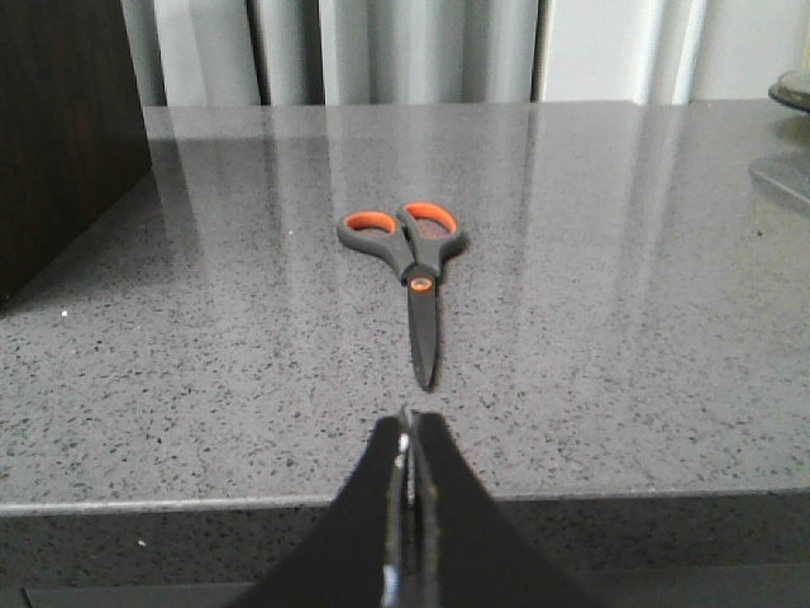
fingertips to the scissors seen at (418, 240), forward component along the gripper's pointing direction only (inches)?

10.3

what's the side-to-side gap from the fingers to the scissors seen at (418, 240)
(Unit: inches) Count right as positive.

0.3

